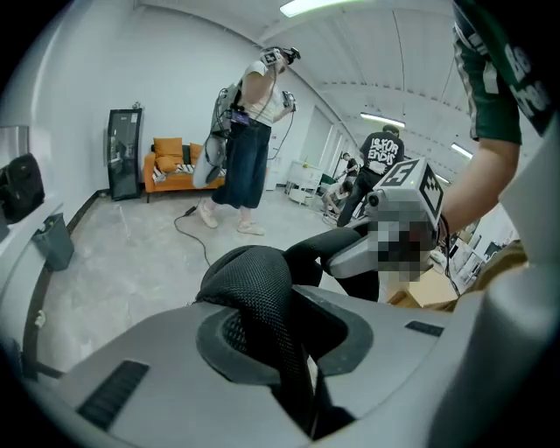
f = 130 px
Query: Give a pixel on the orange sofa, and its distance along the optical axis in m. Answer in JSON.
Result: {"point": [171, 166], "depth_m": 1.26}
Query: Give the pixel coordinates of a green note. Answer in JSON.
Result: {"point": null}
